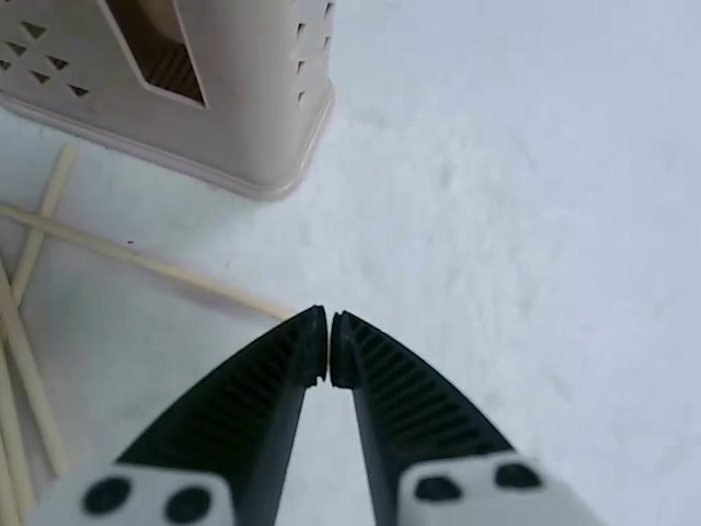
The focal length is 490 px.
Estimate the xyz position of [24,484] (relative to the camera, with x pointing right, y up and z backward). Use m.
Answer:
(-0.120, -0.079, -0.174)

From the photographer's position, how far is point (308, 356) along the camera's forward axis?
0.120 m

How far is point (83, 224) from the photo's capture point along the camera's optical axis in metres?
0.206

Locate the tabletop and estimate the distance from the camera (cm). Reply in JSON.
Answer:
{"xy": [527, 220], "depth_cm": 22.0}

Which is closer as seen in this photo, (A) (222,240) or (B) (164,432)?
(B) (164,432)

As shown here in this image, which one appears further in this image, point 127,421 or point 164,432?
point 127,421

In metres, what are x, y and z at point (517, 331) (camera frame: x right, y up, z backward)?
(0.064, -0.028, -0.204)

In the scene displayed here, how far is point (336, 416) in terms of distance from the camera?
0.189 meters

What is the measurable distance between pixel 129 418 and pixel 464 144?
0.181 m

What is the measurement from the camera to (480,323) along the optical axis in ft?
0.669

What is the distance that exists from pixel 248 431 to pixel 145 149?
0.535 feet

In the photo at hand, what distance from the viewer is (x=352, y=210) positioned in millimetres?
216

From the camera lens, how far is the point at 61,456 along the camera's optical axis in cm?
17.8

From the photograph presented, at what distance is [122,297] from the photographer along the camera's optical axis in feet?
0.647

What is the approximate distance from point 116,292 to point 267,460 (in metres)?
0.139

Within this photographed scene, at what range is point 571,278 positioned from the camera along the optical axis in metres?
0.213

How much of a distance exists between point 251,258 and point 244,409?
118 millimetres

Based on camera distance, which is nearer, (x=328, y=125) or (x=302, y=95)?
(x=302, y=95)
